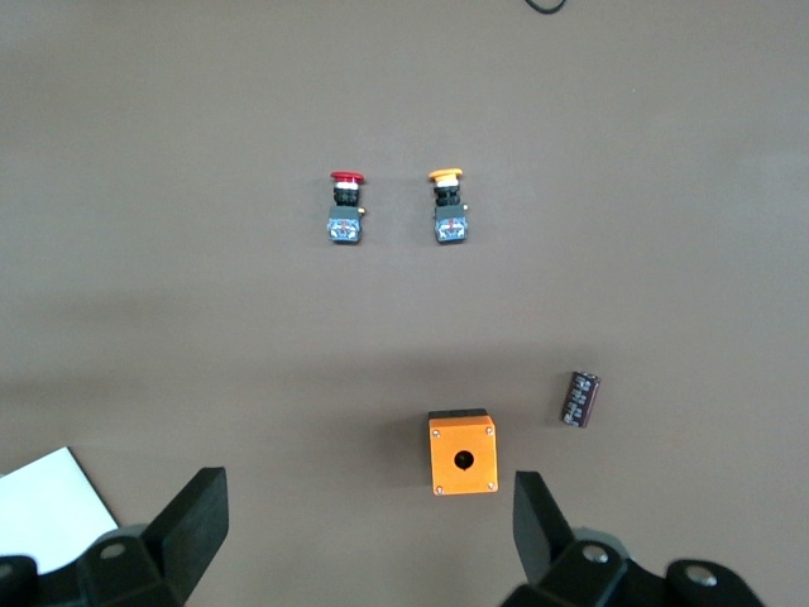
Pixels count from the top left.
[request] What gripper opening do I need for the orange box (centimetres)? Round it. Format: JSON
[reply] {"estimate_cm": 7}
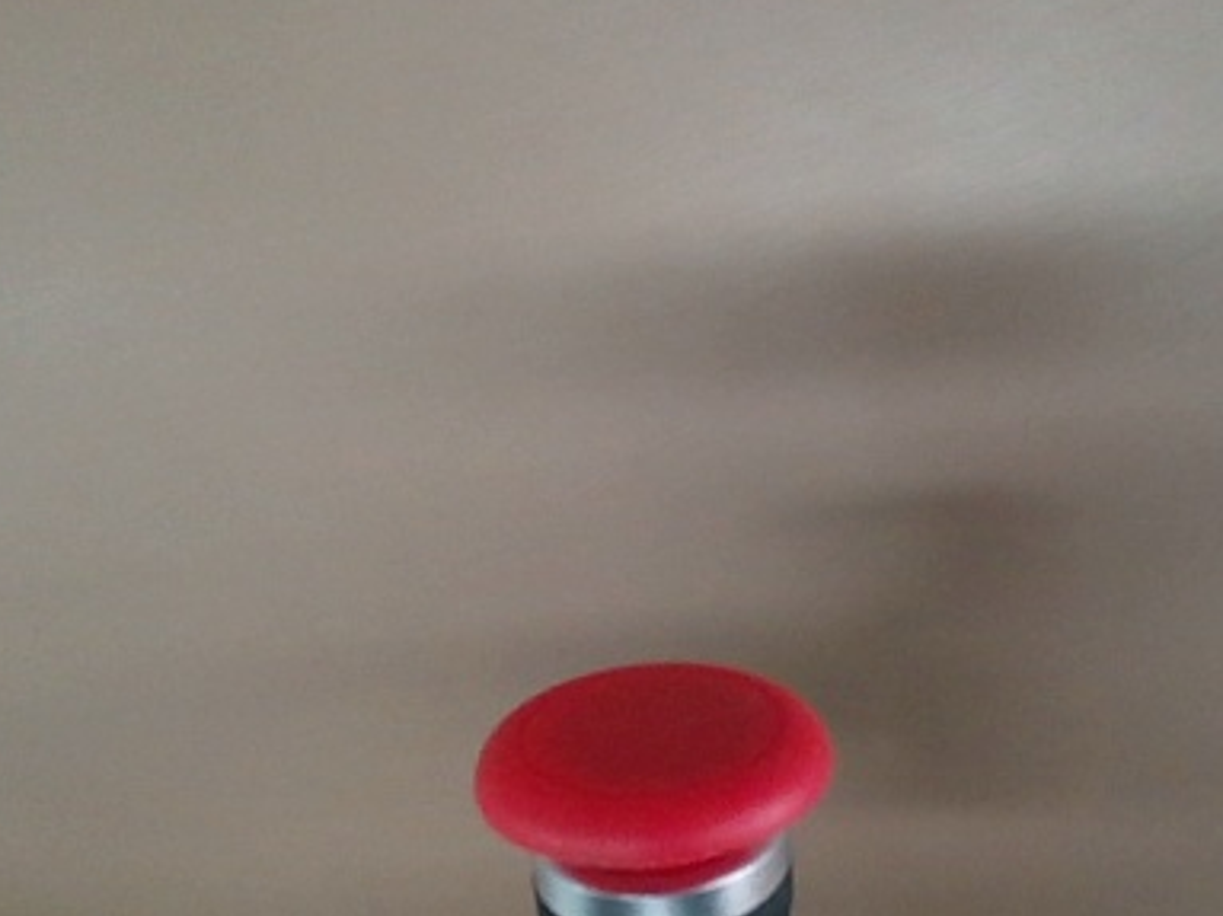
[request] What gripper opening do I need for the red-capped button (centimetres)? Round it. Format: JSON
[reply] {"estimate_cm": 4}
